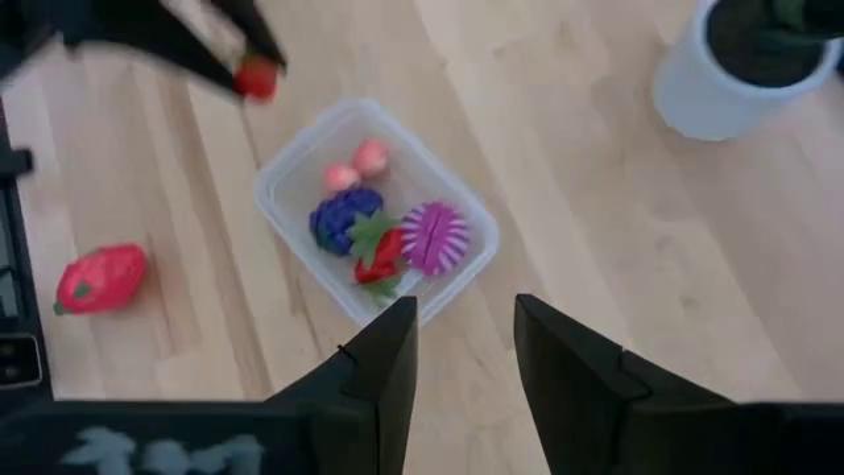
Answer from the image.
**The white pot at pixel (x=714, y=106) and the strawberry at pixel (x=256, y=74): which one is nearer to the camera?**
strawberry

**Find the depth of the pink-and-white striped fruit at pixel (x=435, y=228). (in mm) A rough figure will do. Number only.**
313

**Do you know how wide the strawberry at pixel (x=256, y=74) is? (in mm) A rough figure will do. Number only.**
21

